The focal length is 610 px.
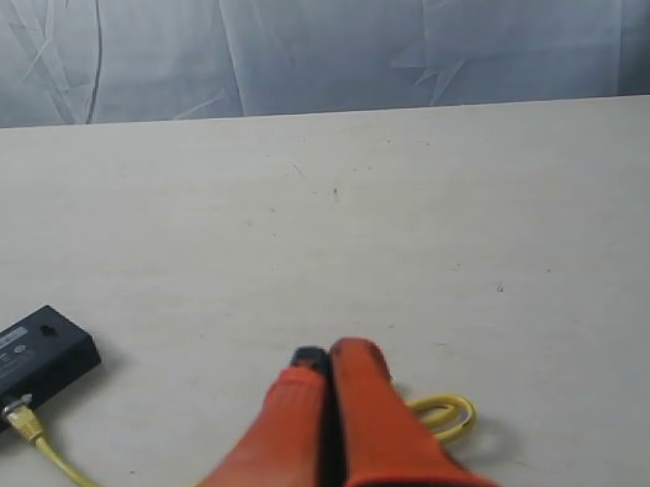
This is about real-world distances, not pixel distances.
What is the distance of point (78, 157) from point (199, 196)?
7.32 inches

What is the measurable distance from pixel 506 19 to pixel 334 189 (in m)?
0.336

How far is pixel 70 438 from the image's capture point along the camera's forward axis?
1.124 ft

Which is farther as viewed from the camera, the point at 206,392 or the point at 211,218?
the point at 211,218

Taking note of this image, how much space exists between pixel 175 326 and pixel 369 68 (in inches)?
19.10

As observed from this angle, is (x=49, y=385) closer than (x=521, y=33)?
Yes

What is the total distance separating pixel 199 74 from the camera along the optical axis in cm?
83.3

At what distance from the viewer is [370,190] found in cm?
53.5

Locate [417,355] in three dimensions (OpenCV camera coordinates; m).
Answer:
(0.056, 0.068, 0.368)

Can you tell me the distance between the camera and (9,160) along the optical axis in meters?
0.665

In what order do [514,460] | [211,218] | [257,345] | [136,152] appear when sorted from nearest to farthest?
[514,460] → [257,345] → [211,218] → [136,152]

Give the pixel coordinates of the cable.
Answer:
[80,480]

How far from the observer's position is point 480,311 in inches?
15.46

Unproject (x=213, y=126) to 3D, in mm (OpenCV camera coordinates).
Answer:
(-127, -134, 690)

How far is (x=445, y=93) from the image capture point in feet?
2.545

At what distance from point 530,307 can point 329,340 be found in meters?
0.130

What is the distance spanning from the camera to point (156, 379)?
14.68 inches

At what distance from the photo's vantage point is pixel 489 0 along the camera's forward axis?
69.9 centimetres
